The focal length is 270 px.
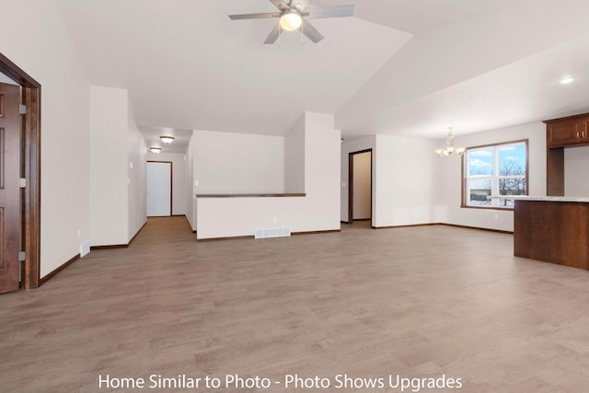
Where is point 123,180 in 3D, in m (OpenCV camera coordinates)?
(-3.04, -0.28, 4.89)

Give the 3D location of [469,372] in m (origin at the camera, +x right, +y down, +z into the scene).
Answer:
(0.97, 0.97, 1.52)

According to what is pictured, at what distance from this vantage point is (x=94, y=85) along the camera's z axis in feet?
15.4

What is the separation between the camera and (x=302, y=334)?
1.92 metres

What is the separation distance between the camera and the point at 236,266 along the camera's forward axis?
12.1 ft

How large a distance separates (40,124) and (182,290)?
7.78 feet

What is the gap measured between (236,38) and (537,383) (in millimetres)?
4825

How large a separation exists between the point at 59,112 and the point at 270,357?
3.89 meters

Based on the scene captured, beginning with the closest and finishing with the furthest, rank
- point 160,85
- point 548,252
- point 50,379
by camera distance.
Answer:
1. point 50,379
2. point 548,252
3. point 160,85

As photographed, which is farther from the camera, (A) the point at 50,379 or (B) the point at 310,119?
(B) the point at 310,119

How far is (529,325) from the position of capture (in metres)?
2.07

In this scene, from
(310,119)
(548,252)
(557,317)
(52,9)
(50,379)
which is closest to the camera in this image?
(50,379)

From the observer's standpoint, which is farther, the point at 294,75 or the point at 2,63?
the point at 294,75

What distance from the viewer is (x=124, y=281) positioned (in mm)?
3092

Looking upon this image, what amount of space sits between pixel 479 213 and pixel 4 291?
883 cm

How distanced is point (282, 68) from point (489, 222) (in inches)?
243

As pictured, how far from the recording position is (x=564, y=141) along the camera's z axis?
5.23 meters

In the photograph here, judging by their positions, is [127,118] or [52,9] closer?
[52,9]

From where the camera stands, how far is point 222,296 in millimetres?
2615

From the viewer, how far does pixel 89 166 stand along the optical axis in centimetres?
463

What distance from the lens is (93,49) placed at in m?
4.01

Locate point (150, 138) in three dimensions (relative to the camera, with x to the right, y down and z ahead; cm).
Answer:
(-417, -168, 795)

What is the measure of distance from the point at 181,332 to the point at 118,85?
4.65 metres
